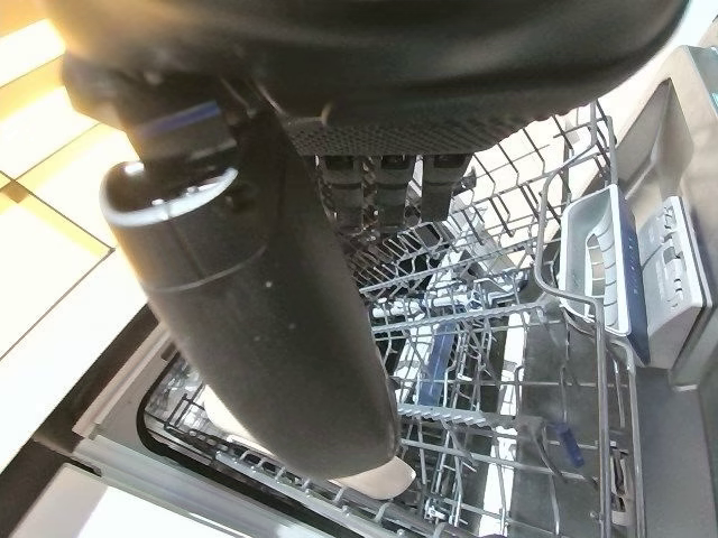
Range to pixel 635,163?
44.0 centimetres

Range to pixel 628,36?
5.2 centimetres

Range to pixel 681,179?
29.5 centimetres

